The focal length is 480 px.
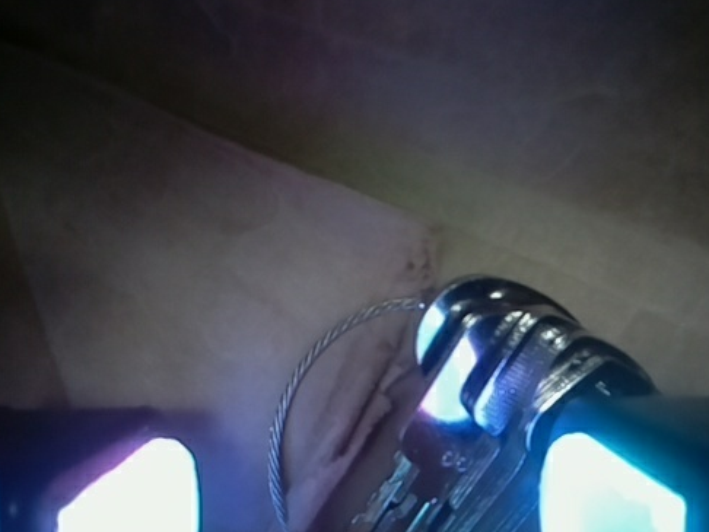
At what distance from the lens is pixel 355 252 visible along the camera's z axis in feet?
0.245

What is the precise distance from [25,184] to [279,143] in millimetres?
43

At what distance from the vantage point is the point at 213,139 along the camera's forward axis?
74mm

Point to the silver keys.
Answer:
[471, 477]

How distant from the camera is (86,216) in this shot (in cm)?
7.6

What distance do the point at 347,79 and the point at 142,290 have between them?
1.77 inches

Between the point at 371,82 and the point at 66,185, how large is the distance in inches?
2.01

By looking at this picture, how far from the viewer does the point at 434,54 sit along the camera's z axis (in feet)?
0.216

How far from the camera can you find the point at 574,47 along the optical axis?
0.202ft

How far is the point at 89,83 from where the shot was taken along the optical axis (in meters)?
0.074

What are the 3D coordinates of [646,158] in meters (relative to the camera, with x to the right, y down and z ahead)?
(0.041, -0.015, 0.066)

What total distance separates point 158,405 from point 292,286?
0.028 meters

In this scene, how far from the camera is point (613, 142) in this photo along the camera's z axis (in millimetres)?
66

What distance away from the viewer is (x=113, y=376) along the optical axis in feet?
0.243

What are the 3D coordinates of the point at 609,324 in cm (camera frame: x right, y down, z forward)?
(3.7, 0.8, 6.9)
